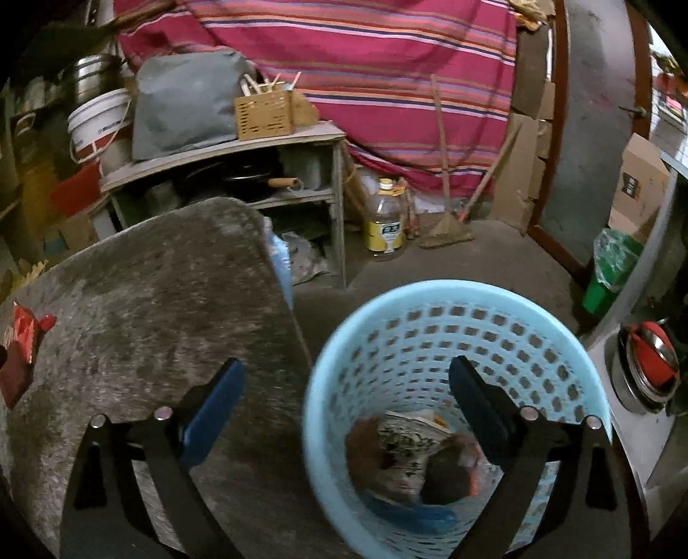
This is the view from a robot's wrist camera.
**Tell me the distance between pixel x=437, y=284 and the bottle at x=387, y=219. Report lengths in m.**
0.839 m

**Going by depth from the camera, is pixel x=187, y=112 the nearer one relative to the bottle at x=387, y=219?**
yes

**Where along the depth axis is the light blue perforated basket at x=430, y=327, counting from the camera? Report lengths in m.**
0.256 m

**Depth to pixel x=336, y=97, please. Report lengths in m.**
0.879 m

